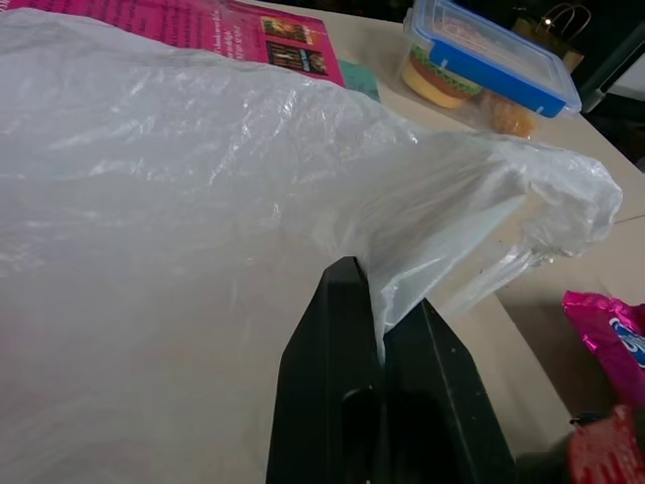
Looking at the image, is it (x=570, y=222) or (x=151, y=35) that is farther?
(x=151, y=35)

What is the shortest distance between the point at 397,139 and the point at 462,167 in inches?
1.28

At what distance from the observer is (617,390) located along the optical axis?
0.823 feet

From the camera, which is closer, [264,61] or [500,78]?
[264,61]

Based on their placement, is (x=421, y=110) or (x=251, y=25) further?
(x=421, y=110)

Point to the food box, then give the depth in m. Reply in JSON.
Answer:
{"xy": [484, 66], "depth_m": 0.389}

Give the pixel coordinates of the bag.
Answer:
(203,232)

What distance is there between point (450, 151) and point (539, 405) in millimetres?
227

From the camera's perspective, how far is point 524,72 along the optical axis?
16.10 inches

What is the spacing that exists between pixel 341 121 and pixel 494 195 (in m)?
0.065

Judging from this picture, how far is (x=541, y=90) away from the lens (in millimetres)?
393

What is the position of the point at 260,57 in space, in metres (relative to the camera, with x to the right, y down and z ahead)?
(-0.043, -0.136, 0.290)

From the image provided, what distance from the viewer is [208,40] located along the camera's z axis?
0.280 meters

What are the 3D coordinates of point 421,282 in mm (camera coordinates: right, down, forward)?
(17, 7, 68)

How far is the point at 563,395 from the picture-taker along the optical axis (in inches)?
10.37

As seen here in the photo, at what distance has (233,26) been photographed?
30.3 cm

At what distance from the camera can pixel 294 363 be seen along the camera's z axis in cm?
6.3

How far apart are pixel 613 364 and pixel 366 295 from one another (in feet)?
0.876

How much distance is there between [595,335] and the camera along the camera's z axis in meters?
0.263
